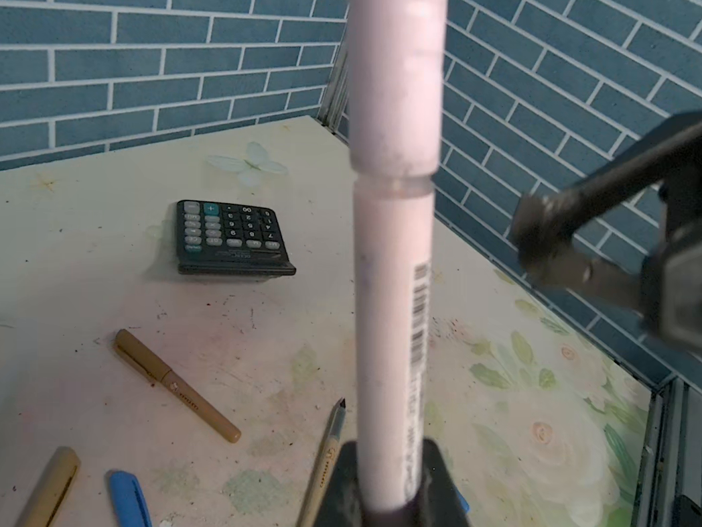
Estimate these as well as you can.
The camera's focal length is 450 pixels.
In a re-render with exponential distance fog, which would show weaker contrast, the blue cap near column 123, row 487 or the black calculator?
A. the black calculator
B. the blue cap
A
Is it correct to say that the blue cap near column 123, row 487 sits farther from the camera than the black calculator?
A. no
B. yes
A
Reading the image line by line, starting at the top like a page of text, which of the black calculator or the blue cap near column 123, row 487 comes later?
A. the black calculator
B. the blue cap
B
